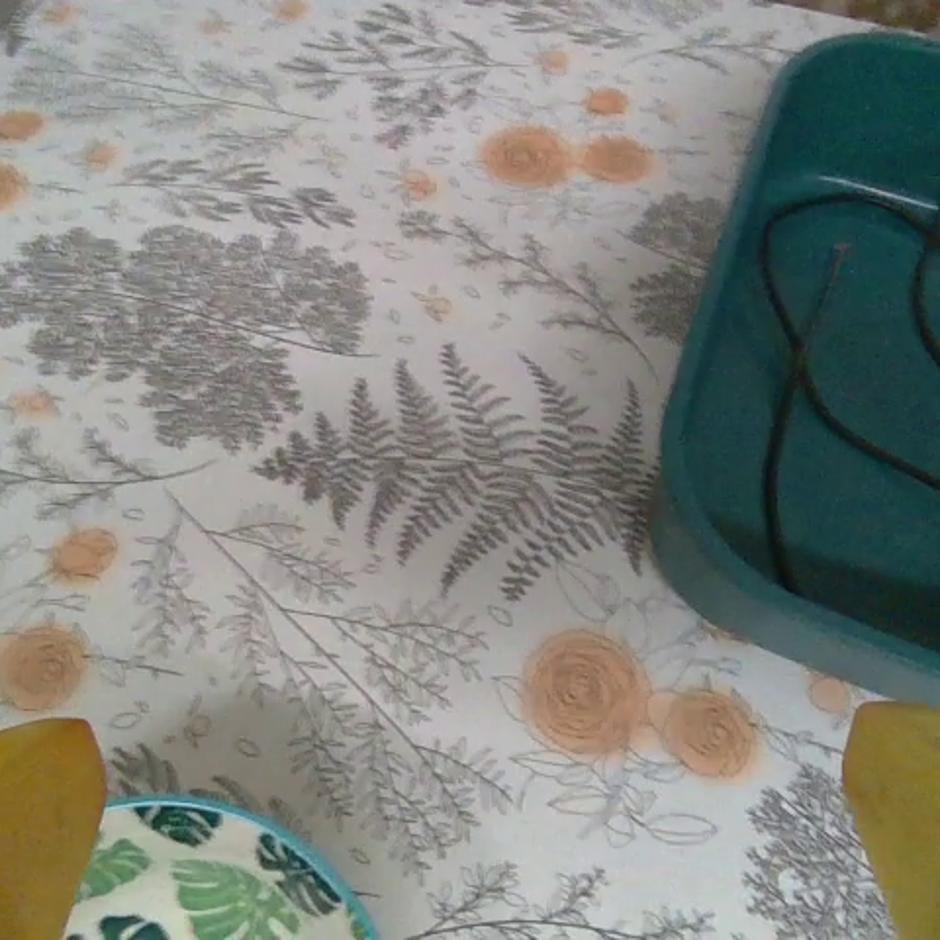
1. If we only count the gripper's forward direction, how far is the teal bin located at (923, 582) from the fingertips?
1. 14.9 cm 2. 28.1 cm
1
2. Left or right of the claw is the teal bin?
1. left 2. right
2
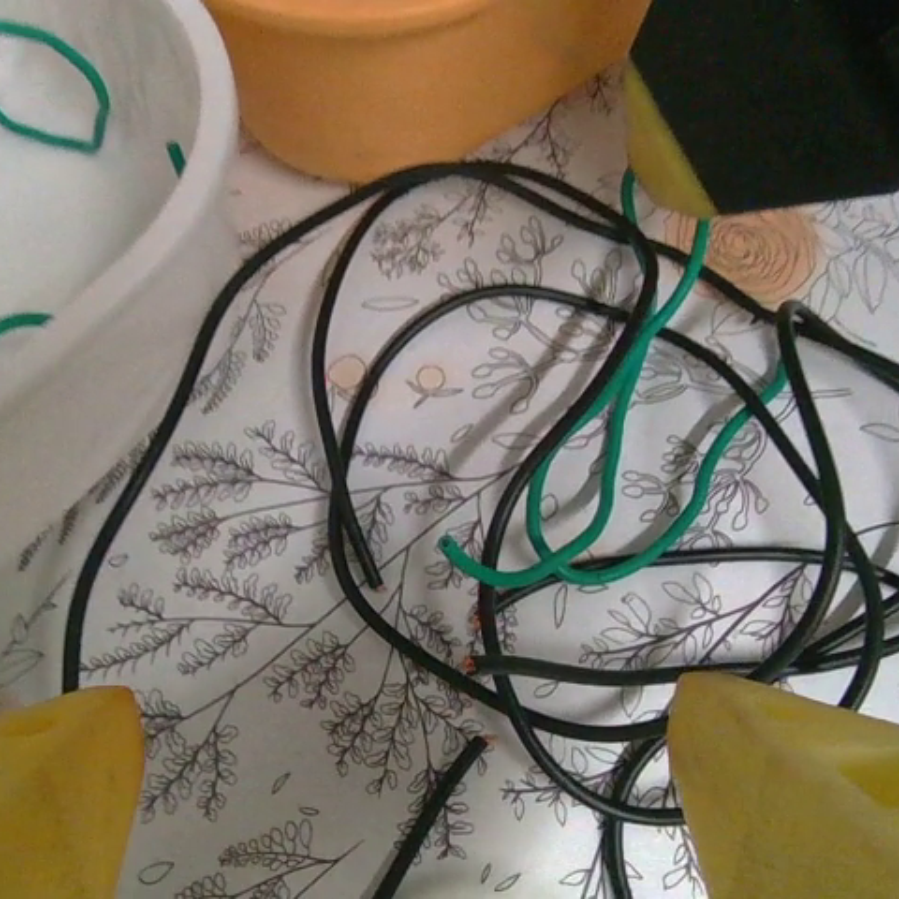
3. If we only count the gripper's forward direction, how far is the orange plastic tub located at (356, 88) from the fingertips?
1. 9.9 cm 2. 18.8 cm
1
